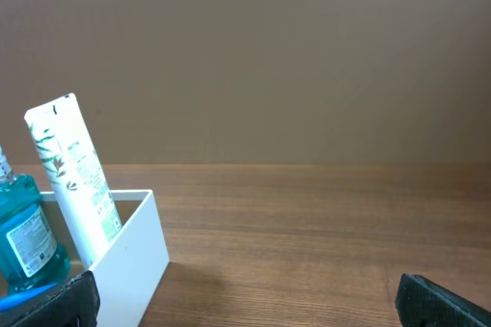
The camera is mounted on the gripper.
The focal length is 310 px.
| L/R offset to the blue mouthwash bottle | 239 mm to the left. |
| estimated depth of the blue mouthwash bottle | 291 mm. |
